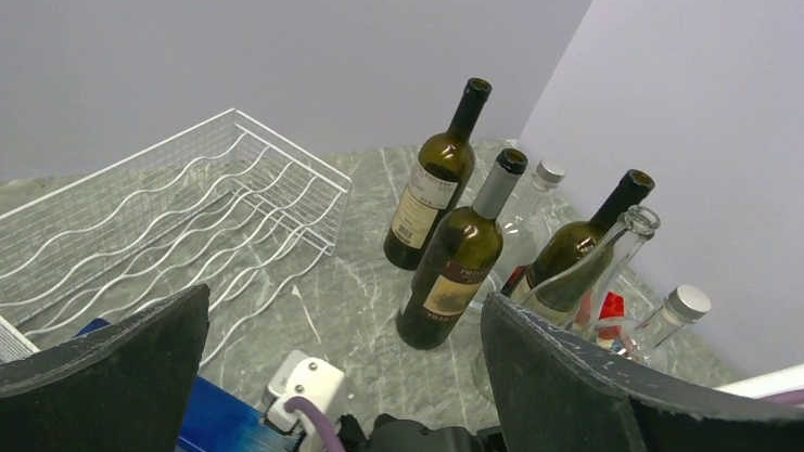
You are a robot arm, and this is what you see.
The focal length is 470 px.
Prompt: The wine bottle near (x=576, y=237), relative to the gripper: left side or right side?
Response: Right.

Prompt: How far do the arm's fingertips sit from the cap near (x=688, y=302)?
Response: About 42.2 cm.

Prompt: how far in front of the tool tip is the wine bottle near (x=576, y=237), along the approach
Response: About 25.2 cm.

